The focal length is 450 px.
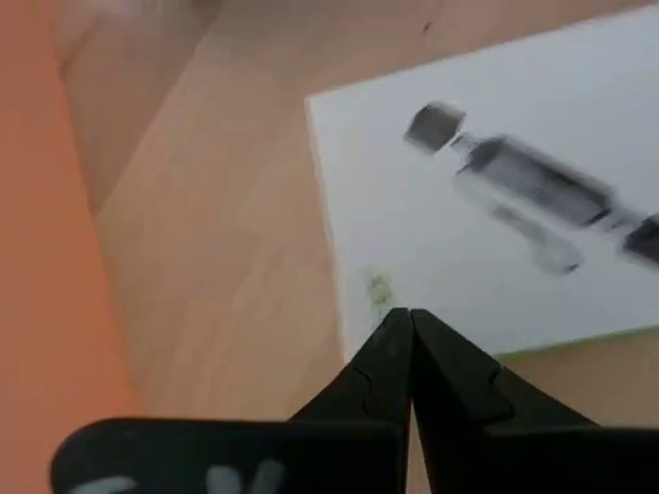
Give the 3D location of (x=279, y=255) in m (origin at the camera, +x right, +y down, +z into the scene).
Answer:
(-0.015, 0.003, 0.141)

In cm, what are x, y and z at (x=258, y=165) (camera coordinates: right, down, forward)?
(-2.3, -2.7, 14.9)

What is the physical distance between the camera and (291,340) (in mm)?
134

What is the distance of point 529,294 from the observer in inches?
4.10

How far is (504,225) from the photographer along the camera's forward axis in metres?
0.109

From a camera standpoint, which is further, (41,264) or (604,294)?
(41,264)

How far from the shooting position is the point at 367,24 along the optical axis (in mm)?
153

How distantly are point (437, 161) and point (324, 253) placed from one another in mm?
44

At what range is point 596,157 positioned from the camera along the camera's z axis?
0.354 feet

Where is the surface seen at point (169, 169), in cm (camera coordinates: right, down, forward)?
(-5.5, -2.7, 15.6)

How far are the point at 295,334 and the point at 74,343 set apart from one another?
0.072m

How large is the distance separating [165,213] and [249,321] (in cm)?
4.8

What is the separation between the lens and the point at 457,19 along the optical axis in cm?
14.6

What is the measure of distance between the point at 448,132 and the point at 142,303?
0.109 meters

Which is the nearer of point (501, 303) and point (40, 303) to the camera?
point (501, 303)

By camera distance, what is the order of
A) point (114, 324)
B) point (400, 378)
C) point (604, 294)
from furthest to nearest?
point (114, 324) → point (604, 294) → point (400, 378)

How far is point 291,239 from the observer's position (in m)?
0.141

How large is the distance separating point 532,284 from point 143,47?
6.25 inches

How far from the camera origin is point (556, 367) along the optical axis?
117 mm

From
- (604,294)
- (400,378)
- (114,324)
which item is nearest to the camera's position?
(400,378)

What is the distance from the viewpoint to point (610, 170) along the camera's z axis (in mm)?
106

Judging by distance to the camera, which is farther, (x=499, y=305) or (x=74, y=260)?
(x=74, y=260)

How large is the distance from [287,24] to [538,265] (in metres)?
0.120
